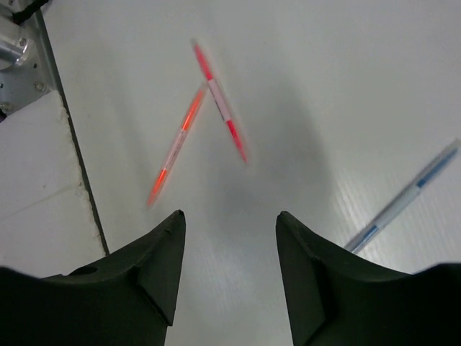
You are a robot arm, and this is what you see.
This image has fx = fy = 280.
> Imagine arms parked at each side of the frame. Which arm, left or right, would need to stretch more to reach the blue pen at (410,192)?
left
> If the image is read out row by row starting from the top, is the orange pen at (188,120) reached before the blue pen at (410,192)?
yes
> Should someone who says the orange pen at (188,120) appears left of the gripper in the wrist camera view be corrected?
no
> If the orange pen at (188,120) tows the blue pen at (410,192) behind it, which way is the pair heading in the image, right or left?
left
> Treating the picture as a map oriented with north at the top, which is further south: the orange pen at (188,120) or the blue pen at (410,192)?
the blue pen
